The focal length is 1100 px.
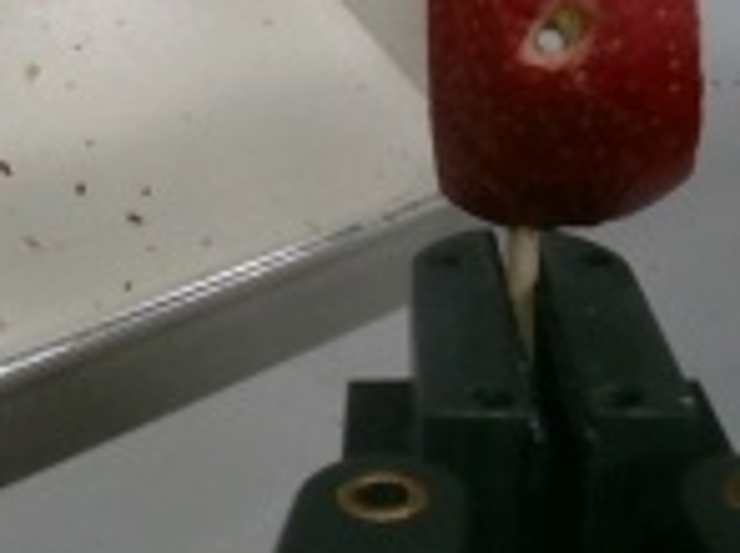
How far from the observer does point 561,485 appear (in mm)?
79

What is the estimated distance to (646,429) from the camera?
2.87 inches

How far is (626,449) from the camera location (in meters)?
0.073

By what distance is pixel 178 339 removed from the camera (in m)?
0.154

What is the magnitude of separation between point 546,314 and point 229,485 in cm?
6.8

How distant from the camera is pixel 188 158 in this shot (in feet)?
0.562

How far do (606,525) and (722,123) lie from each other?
0.531ft

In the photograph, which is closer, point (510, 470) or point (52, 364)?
point (510, 470)

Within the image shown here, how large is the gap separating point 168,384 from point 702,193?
0.109 m

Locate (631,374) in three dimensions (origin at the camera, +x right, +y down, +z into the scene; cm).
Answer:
(1.9, 0.7, 7.8)

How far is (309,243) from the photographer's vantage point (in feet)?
0.484

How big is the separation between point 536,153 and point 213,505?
0.080 m

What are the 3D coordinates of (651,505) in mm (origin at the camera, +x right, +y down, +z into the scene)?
(19, 15, 73)

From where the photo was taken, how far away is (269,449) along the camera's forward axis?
0.148 meters

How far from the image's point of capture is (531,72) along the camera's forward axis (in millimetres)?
76

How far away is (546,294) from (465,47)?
0.024 metres

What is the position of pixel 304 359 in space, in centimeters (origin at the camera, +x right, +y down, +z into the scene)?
(-0.9, 1.2, 15.8)

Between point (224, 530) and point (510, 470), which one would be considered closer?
point (510, 470)

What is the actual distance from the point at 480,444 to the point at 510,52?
0.090ft

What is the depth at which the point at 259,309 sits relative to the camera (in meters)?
0.161
